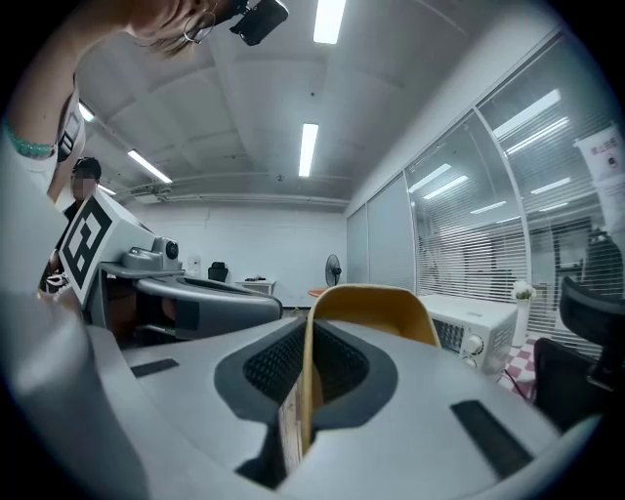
Q: distance camera the point at [330, 272]
Options: 11.1 feet | 6.0 feet
A: 11.1 feet
Q: How much distance lies between the point at [235, 256] and the point at [223, 183], point to point?
Options: 4.2 feet | 6.9 feet | 11.3 feet | 18.6 feet
A: 6.9 feet
Q: I'd like to know the distance between the point at [291, 172] and the point at [330, 272].
Options: 6.0 feet | 8.7 feet
A: 8.7 feet
